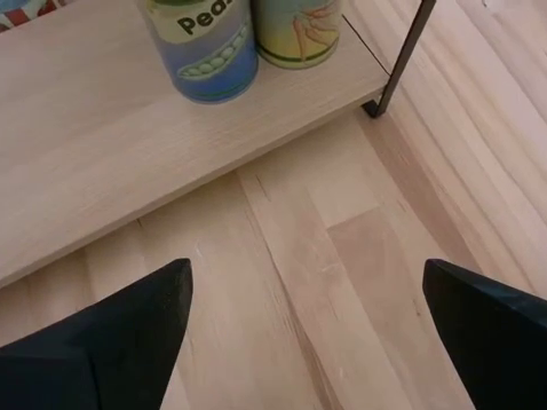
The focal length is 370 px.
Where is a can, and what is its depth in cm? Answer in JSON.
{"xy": [201, 29], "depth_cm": 20.1}
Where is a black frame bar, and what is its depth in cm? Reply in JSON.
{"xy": [374, 108], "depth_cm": 30.5}
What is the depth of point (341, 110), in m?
0.268
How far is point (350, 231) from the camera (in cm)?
28.3
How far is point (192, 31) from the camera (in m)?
0.202
